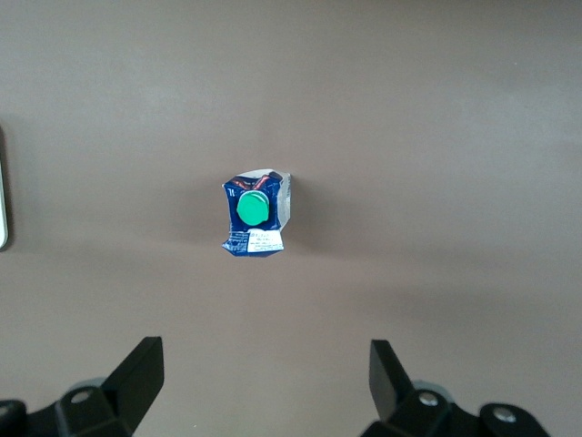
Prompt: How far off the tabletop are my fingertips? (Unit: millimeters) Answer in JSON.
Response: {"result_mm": 393}

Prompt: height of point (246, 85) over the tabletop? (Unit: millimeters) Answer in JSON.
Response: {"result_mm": 0}

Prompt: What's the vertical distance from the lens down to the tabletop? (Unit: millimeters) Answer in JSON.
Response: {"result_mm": 542}

